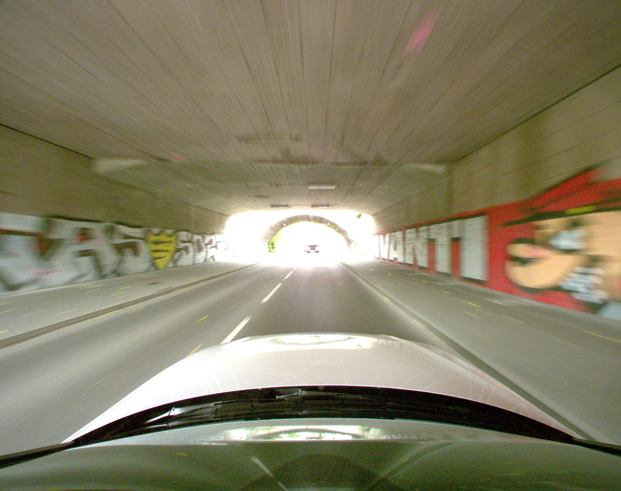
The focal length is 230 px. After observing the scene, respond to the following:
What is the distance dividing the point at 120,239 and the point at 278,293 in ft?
25.9

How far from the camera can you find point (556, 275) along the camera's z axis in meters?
5.32

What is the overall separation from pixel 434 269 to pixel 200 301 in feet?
32.2

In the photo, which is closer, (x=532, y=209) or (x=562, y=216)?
(x=562, y=216)

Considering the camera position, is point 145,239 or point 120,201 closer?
point 120,201

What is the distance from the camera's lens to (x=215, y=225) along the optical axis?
19468 millimetres

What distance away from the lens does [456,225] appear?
9143mm

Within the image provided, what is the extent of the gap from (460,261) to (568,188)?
14.0 feet

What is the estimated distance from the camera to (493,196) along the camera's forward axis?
7.23 meters

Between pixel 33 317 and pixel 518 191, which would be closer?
pixel 33 317

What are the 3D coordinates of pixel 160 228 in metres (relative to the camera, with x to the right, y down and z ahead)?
(-8.36, -0.83, 12.61)

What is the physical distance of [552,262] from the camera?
5.43m

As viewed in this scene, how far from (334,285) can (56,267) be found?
30.7 ft

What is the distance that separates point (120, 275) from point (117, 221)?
2.32 m

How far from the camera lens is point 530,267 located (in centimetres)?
597

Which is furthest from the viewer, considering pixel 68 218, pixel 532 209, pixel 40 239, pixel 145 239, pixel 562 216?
pixel 145 239

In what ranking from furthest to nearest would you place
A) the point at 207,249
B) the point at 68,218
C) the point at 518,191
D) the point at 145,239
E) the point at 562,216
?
the point at 207,249 > the point at 145,239 > the point at 68,218 > the point at 518,191 > the point at 562,216

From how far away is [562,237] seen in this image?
5.21m

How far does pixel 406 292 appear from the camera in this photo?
6882 millimetres

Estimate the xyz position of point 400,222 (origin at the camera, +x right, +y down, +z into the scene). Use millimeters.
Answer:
(5665, -1419, 15380)

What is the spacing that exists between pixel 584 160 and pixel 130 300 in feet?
36.4

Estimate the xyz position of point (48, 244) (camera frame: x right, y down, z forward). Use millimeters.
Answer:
(-8455, 9, 7384)

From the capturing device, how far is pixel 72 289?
7.38 meters
